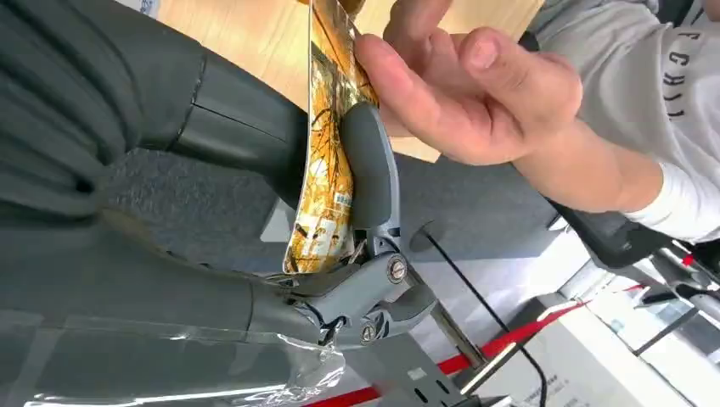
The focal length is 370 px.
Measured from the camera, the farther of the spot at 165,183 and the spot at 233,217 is the spot at 233,217.
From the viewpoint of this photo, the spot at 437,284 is 3.31 metres away.
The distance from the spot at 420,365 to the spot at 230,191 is 0.95 metres.
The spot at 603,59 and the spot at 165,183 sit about 1.31 metres from each other.
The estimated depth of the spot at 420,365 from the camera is 1.20 metres.
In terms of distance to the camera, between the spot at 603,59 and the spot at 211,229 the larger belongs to the spot at 211,229.
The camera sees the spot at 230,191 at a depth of 1.44 metres.
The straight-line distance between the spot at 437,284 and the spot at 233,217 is 2.25 metres.
